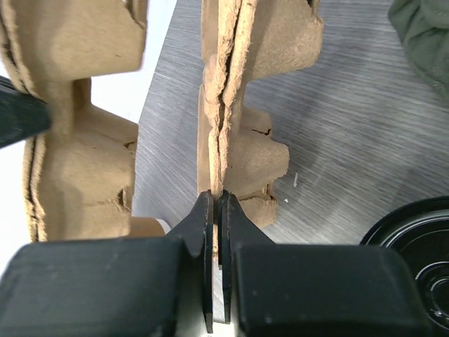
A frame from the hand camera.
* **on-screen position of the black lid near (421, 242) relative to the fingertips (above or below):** Below.
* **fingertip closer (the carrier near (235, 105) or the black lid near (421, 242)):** The carrier.
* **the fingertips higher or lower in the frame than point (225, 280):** Higher.
